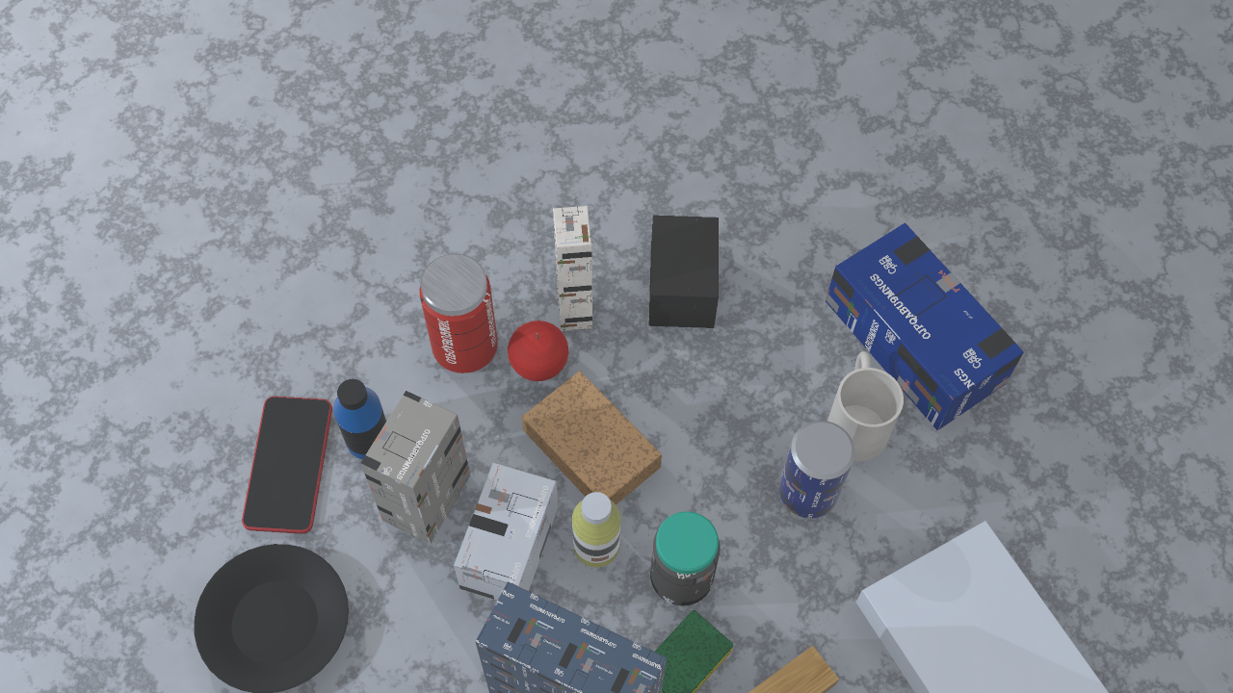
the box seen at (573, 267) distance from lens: 5.1 feet
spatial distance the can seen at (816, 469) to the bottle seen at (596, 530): 0.8 feet
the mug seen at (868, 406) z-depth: 5.4 feet
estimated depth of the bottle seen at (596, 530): 4.8 feet
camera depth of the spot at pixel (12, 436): 5.3 feet
